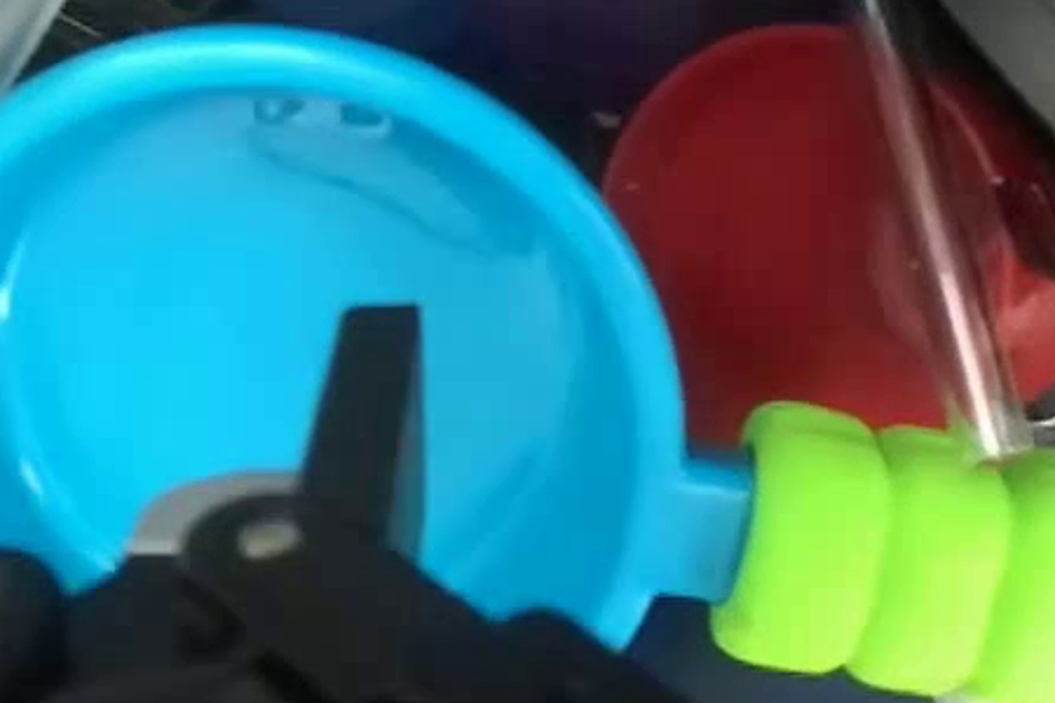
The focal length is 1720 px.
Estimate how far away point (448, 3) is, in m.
0.253
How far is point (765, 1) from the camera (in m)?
0.289
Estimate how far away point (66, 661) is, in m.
0.108
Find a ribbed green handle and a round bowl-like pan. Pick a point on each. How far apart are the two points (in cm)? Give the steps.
Ribbed green handle: at (924, 568), depth: about 23.6 cm
Round bowl-like pan: at (139, 251), depth: about 27.1 cm
Offset in the image plane: about 12.4 cm
Depth offset = 27.1 - 23.6 = 3.5 cm
Distance = sqrt(offset in the image plane^2 + depth offset^2) = sqrt(12.4^2 + 3.5^2) = 12.9 cm
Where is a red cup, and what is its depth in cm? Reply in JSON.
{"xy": [795, 228], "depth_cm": 30.2}
